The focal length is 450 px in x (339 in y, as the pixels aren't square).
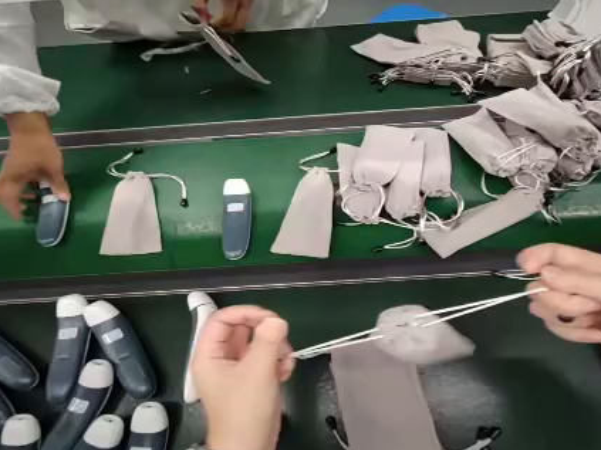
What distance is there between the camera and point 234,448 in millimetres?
306

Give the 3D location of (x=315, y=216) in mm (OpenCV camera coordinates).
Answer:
(21, -15, 606)

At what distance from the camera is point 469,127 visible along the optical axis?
2.184 feet

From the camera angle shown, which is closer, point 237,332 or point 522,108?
point 237,332

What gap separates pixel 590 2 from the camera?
2.508 feet

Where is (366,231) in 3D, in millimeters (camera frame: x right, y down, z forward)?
(93, 12, 619)

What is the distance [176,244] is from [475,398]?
0.459m

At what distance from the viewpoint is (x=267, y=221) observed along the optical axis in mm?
658

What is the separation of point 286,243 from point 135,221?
0.226m

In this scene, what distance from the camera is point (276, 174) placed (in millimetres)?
722

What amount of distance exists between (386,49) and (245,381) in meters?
0.808

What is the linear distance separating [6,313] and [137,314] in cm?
21.9

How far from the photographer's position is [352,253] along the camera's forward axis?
2.015ft

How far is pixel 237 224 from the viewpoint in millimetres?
641

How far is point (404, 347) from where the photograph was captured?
31.7cm

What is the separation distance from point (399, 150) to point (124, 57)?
0.694 metres

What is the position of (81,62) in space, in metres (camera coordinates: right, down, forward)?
(-0.463, -0.458, 0.972)

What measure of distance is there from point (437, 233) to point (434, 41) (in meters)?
0.523

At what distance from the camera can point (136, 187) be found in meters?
0.685
